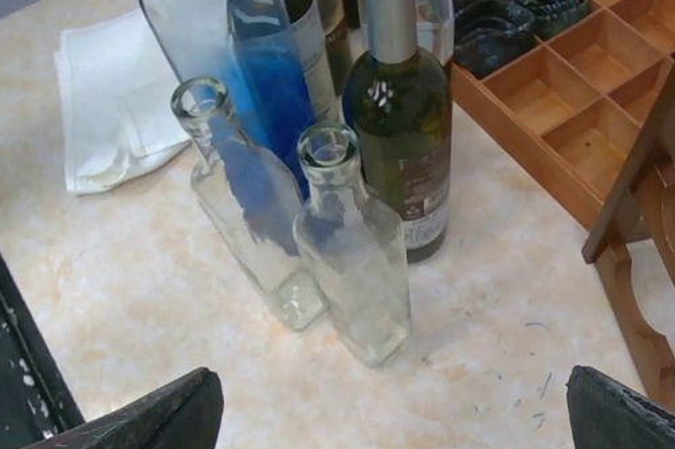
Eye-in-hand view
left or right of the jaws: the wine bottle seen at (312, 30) Left, I think.
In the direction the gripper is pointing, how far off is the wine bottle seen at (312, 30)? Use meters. 0.359 meters in the pointing direction.
